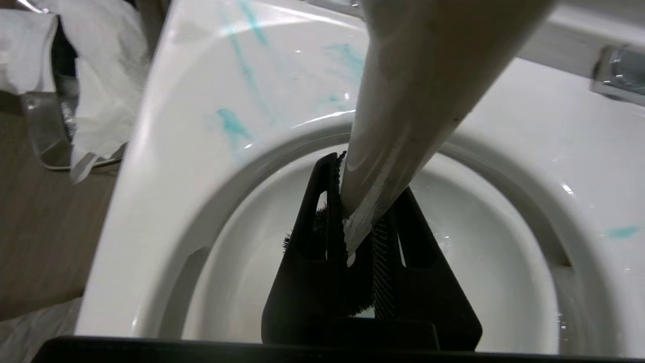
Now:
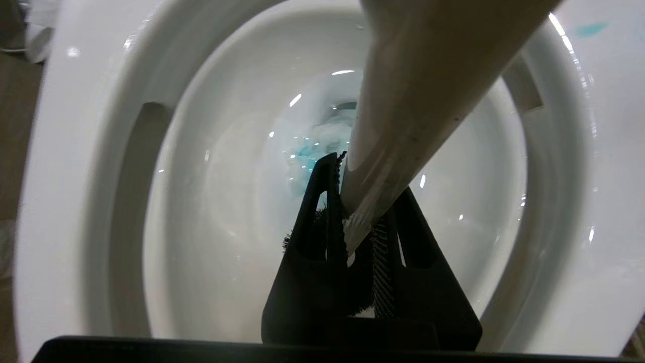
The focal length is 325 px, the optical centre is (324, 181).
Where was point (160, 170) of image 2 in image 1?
[196, 306]
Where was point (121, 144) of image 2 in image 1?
[165, 299]
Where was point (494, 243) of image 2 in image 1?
out of view
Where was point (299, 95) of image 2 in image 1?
hidden
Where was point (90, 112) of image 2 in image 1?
[139, 274]
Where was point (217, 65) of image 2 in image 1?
[252, 203]
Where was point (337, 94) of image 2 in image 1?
hidden
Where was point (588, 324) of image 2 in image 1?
out of view
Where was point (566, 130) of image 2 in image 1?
[600, 297]
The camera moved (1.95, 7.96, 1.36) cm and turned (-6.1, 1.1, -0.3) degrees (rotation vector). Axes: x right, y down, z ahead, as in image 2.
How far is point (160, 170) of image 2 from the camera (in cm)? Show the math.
Match in image 1: (196, 306)
Lens distortion: small
Corrected for the turn = (196, 306) rotated by (6.1, -1.1, 0.3) degrees = (193, 268)
Disparity in y = 268 − 170 = 98 px
Pixels from centre = 268 − 181 = 87 px
Depth = (focal length × move down − pixels from centre × move ahead) / disparity = (325 × 7.96 − 87 × 1.36) / 98 = (2587 − 118.32) / 98 = 2468.68 / 98 = 25.2 cm
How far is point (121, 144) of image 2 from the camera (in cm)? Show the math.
Match in image 1: (165, 299)
Lens distortion: small
Corrected for the turn = (165, 299) rotated by (6.1, -1.1, 0.3) degrees = (162, 261)
Disparity in y = 261 − 144 = 117 px
Pixels from centre = 261 − 181 = 80 px
Depth = (focal length × move down − pixels from centre × move ahead) / disparity = (325 × 7.96 − 80 × 1.36) / 117 = (2587 − 108.8) / 117 = 2478.2 / 117 = 21.2 cm
